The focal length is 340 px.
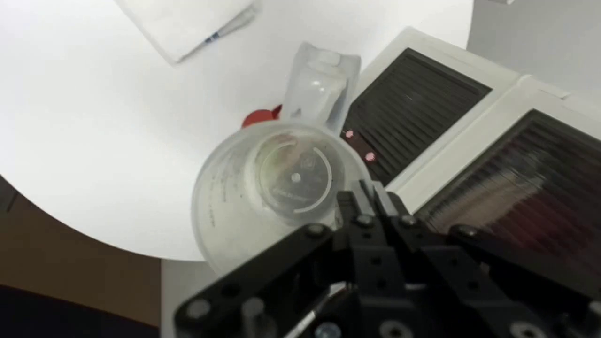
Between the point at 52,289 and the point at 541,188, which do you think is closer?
the point at 541,188

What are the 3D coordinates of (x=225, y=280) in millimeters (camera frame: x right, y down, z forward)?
(-22, 31, 96)

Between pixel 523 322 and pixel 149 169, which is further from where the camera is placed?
pixel 149 169

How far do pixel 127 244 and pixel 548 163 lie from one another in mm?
744

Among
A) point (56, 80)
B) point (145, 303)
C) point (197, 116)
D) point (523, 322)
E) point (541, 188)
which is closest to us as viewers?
point (523, 322)

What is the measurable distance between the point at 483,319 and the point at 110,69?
0.589 metres

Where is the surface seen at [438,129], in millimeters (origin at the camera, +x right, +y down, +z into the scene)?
(192, -58, 488)

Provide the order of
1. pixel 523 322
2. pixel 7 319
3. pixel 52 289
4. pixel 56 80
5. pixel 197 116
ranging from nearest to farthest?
pixel 523 322 → pixel 56 80 → pixel 197 116 → pixel 7 319 → pixel 52 289

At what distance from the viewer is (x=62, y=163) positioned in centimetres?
58.2

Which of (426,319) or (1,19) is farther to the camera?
(1,19)

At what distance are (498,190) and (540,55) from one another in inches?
20.88

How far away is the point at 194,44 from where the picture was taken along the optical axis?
53.7 cm

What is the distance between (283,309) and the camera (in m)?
0.104

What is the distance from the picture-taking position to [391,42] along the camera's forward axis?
0.629m

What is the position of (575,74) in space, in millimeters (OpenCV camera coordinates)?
(556, -195, 703)

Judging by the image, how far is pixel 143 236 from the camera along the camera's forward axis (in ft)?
2.377

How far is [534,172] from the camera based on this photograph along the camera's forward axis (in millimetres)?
400

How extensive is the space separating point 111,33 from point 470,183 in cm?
53.7

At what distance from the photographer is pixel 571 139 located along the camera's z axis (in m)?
0.384

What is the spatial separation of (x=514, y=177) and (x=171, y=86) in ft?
1.690

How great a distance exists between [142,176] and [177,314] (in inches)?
24.46

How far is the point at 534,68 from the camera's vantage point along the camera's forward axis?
0.762 metres

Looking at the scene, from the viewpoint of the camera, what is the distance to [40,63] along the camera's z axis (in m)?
0.492
